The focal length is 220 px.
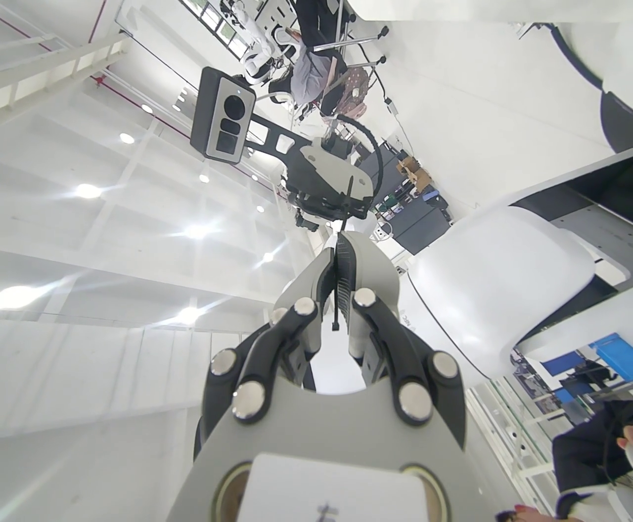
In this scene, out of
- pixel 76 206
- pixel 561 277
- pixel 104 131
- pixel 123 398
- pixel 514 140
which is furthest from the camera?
pixel 104 131

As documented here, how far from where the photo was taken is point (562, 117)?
3.494 ft

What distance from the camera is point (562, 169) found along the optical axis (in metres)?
1.299

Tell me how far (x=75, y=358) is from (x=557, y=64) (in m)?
5.588

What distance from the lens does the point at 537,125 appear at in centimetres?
122.9

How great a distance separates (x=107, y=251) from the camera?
3.764 m

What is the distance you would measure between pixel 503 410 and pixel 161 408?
6604 mm

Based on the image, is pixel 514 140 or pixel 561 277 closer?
pixel 561 277

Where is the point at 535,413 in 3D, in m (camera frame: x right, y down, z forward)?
(4.142, 3.533, 4.572)

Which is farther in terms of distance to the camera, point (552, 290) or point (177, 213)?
point (177, 213)

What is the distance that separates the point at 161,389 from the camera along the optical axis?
11.478 ft

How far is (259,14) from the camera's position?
7.667ft

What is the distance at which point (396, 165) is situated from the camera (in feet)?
14.455

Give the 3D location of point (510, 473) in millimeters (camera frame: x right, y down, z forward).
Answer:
(3235, 4260, 4071)

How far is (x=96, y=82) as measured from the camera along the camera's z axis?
17.046 feet

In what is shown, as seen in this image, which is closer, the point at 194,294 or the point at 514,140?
the point at 514,140

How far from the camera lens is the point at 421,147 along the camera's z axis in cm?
326.1

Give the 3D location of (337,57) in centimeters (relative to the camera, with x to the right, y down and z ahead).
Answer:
(1.5, -164.3, 194.0)

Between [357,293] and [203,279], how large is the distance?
5.307m

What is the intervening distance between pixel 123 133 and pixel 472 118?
7.055 metres

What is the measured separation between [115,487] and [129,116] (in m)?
7.308

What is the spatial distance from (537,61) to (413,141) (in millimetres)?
2549

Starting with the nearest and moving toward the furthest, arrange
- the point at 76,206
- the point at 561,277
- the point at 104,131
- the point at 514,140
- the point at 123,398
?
the point at 561,277
the point at 514,140
the point at 123,398
the point at 76,206
the point at 104,131
